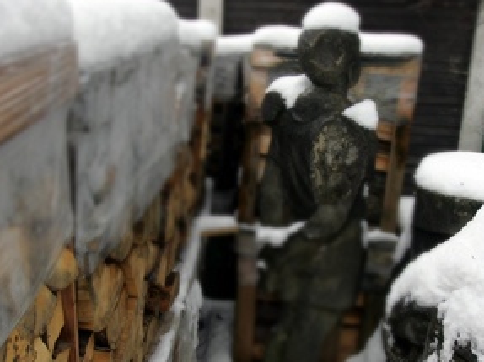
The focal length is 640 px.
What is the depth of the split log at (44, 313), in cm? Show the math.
Edges: (48, 288), (35, 335)
Real size ~ 9.5 cm
Apparent size = sqrt((48 - 35)**2 + (335 - 288)**2) = 49 px
Depth = focal length * real size / apparent size = 640 * 9.5 / 49 = 124.1 cm
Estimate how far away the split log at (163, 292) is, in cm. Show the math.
Edges: (178, 271), (147, 311)
Real size ~ 19.7 cm
Apparent size = sqrt((178 - 147)**2 + (311 - 271)**2) = 51 px
Depth = focal length * real size / apparent size = 640 * 19.7 / 51 = 247.2 cm
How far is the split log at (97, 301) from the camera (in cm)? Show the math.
Edges: (110, 262), (84, 329)
Real size ~ 18.0 cm
Apparent size = sqrt((110 - 84)**2 + (329 - 262)**2) = 72 px
Depth = focal length * real size / apparent size = 640 * 18.0 / 72 = 160.0 cm
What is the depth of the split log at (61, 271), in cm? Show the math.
Edges: (72, 250), (52, 290)
Real size ~ 9.1 cm
Apparent size = sqrt((72 - 52)**2 + (290 - 250)**2) = 45 px
Depth = focal length * real size / apparent size = 640 * 9.1 / 45 = 129.4 cm
